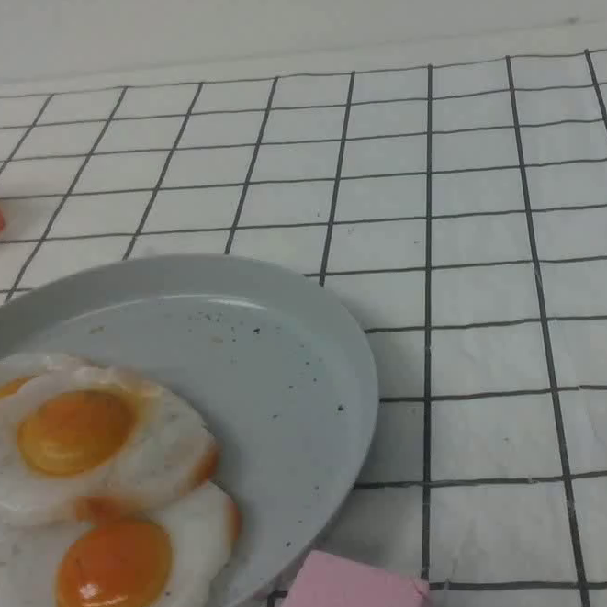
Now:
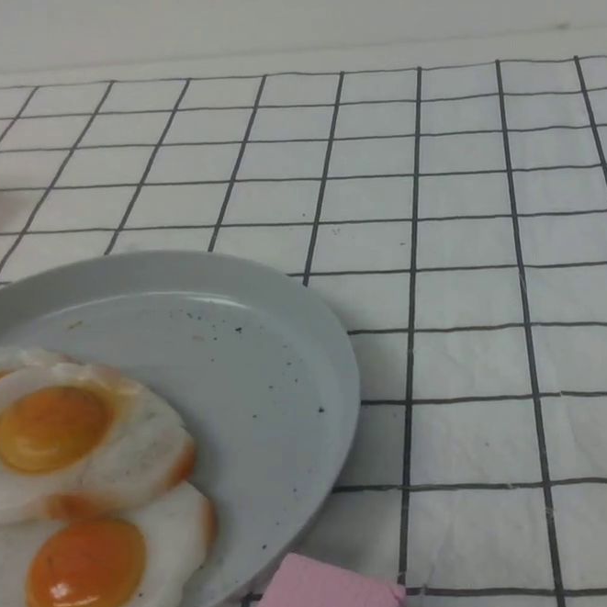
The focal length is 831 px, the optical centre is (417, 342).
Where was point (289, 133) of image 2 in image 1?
[302, 134]
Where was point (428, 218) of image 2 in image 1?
[442, 215]
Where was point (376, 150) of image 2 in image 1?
[388, 149]
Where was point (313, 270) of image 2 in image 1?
[329, 270]
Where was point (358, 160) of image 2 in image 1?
[371, 159]
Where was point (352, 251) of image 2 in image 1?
[367, 250]
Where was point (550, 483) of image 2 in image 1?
[570, 477]
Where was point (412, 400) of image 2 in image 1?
[431, 397]
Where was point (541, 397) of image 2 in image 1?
[559, 391]
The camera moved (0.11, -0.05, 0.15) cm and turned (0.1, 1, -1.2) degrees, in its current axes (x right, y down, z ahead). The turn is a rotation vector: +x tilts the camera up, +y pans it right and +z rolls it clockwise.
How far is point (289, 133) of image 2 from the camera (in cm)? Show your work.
Match in image 1: (302, 134)
Lens distortion: small
Corrected for the turn = (302, 134) rotated by (-0.1, -1, 1.2) degrees = (292, 132)
Disparity in x = 292 - 289 = 3 px, too small to triangulate
Depth ≈ 46.8 cm
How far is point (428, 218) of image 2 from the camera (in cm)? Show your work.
Match in image 1: (442, 215)
Lens distortion: small
Corrected for the turn = (442, 215) rotated by (-0.1, -1, 1.2) degrees = (430, 217)
Disparity in x = 430 - 428 = 2 px, too small to triangulate
Depth ≈ 40.1 cm
